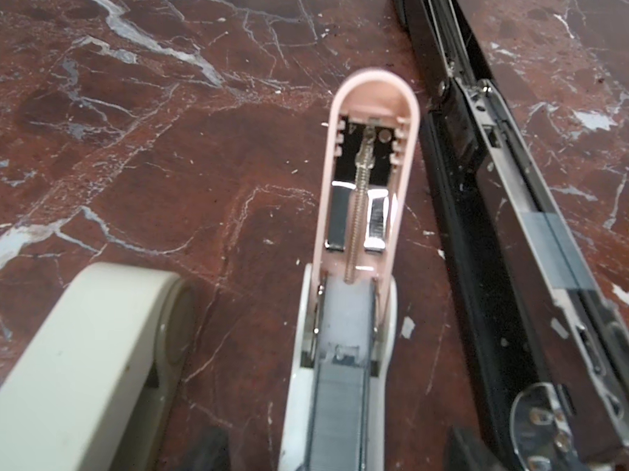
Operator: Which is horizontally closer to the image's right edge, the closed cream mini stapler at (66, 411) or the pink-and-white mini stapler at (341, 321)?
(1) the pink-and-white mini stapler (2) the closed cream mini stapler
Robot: (1)
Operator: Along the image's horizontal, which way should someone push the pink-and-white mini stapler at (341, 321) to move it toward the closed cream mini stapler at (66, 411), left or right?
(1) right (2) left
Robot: (2)
